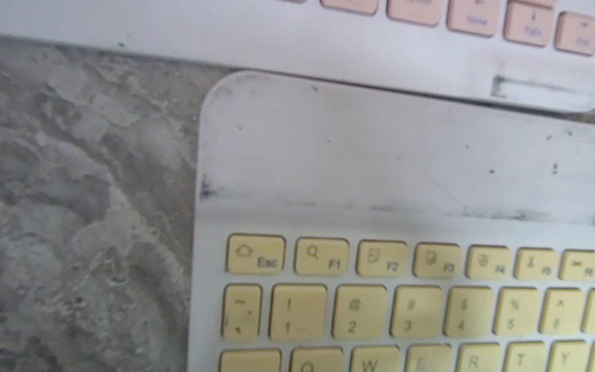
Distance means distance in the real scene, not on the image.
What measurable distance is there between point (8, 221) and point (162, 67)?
0.04 metres

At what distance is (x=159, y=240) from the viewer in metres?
0.09

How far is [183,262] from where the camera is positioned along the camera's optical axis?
9.3cm

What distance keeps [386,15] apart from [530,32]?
40 millimetres

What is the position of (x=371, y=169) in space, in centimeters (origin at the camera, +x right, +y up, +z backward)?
(1.9, 0.4, -9.2)

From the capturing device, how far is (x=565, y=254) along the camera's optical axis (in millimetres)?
104

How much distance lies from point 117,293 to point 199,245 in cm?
2.2

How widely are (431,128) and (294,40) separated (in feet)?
0.13

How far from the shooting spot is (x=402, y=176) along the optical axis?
9.3 centimetres

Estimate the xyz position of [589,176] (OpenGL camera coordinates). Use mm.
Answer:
(88, 3, -101)

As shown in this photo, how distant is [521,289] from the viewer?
0.338 feet

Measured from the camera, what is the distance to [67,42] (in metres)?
0.08

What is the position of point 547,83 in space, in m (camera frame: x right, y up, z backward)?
(0.069, 0.026, -0.094)

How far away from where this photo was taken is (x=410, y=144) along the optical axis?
92mm

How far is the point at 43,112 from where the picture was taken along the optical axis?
8.5cm

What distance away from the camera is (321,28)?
0.09 m

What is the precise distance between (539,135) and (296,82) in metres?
0.07

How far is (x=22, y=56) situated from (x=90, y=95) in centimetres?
1.4
